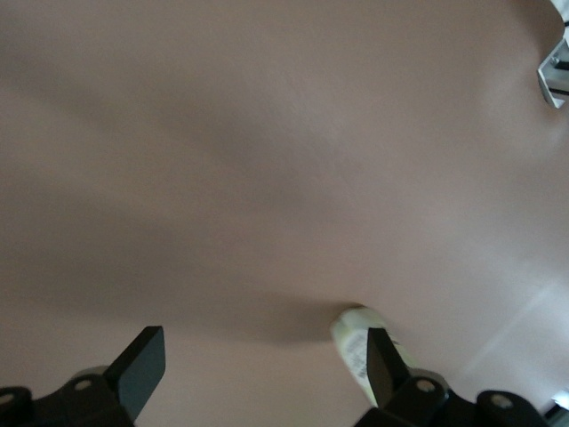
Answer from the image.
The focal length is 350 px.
The 3D distance between the tube located at (354, 337) and the spot at pixel (307, 115) comes to twelve inches.
The 3D distance between the spot at pixel (332, 22) and the spot at pixel (54, 157) comes to ten inches.
The 3D distance between the spot at pixel (35, 209) and the spot at pixel (531, 234) comes to twenty-eight inches.
The 3D distance between the spot at pixel (117, 15) and the spot at pixel (378, 37) comes to eight inches.
